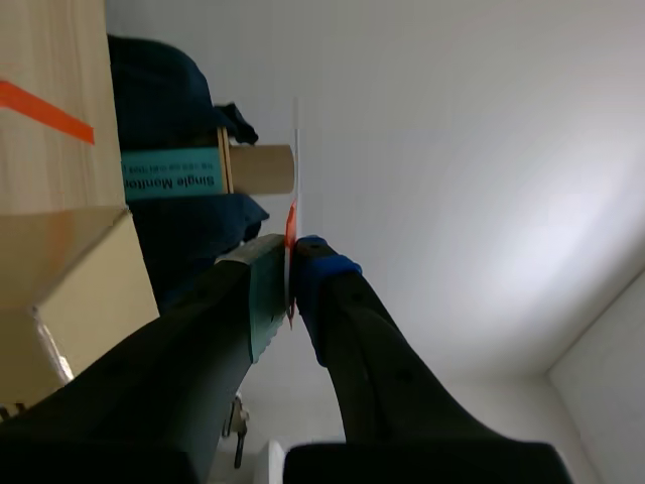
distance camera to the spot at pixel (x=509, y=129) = 1.13 m.
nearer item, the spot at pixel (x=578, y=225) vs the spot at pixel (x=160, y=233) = The spot at pixel (x=160, y=233).
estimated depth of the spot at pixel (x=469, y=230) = 1.43 m.
